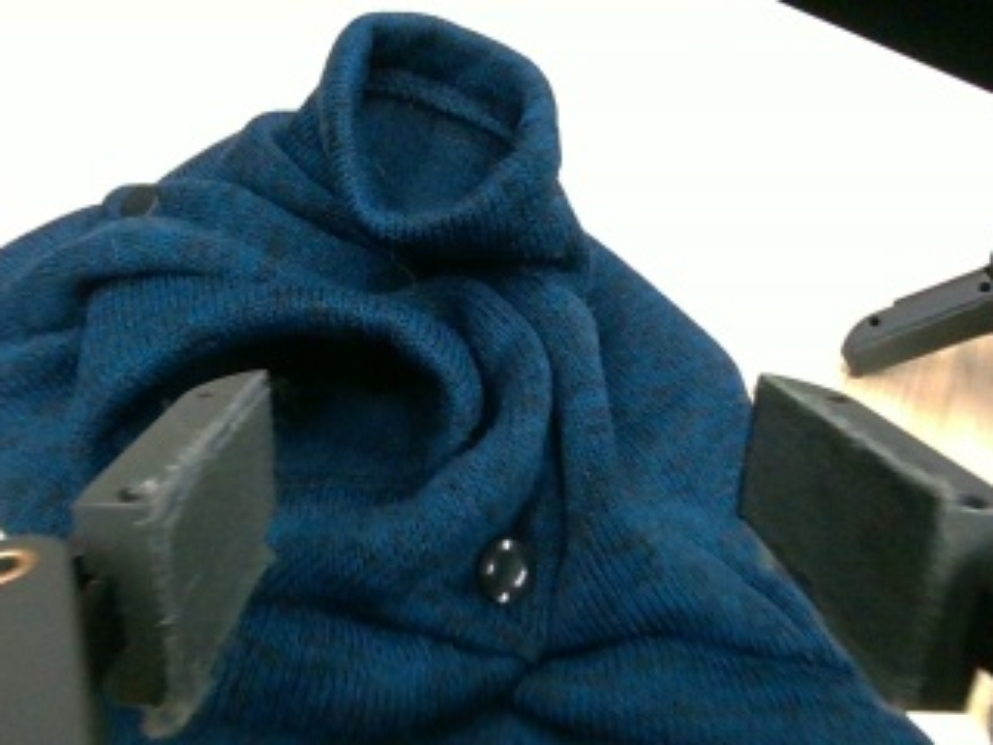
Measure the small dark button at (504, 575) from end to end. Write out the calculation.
Physical size ≈ 1.2 cm
Opposite edges: (504, 538), (504, 603)
Size in pixels = 603 - 538 = 65 px
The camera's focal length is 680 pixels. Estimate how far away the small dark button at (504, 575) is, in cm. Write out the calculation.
Distance from the camera = focal length × physical size / size in pixels = 680 × 1.2 / 65 = 12.6 cm
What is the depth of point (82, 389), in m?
0.137
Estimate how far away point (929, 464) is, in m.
0.074
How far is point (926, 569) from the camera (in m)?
0.070
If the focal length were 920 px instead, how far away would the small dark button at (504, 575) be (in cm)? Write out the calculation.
Distance from the camera = focal length × physical size / size in pixels = 920 × 1.2 / 65 = 17.0 cm
